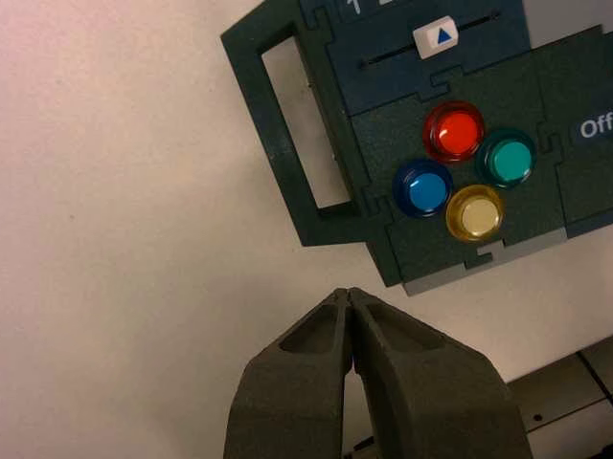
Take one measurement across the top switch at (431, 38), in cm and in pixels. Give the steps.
True size ≈ 1.9 cm
Edge pixels: (416, 45), (456, 28)
Size in the image = √((456 - 416)² + (45 - 28)²) = 43 px
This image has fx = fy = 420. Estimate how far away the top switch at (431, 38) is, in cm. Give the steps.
Distance from the camera = focal length × true size / size in the image = 420 × 1.9 / 43 = 18.6 cm
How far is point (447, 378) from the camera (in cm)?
7.7
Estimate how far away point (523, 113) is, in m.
0.218
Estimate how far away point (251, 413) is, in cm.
7.0
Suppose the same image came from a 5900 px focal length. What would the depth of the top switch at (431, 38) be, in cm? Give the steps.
Distance from the camera = focal length × true size / size in the image = 5900 × 1.9 / 43 = 260.7 cm
